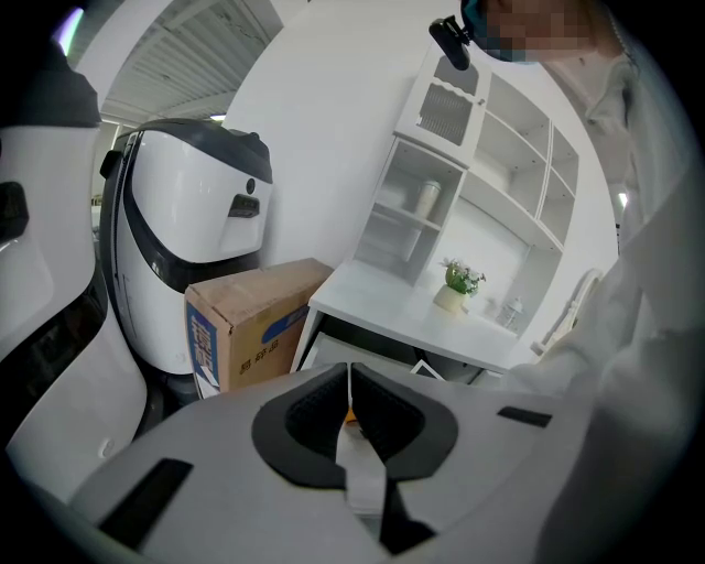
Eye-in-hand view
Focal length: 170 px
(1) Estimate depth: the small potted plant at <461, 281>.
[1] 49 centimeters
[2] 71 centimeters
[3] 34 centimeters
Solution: 1
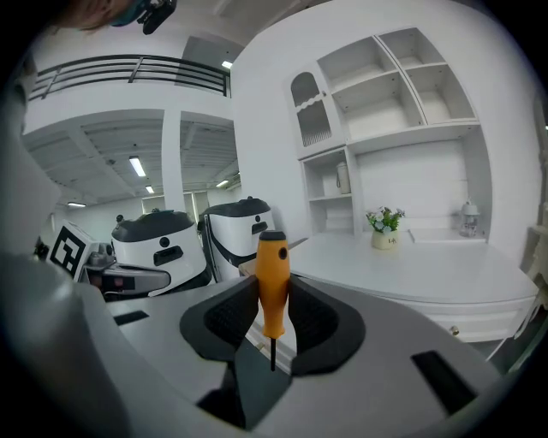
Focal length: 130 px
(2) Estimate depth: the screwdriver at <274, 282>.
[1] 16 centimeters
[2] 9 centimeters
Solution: 2
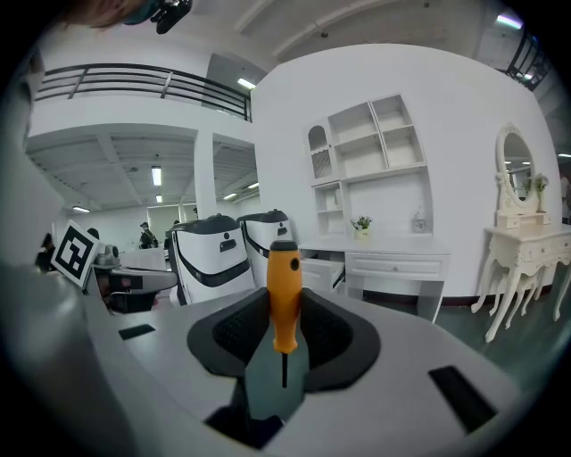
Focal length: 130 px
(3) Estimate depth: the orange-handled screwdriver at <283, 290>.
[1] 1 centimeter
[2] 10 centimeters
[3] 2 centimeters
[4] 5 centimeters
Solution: 2
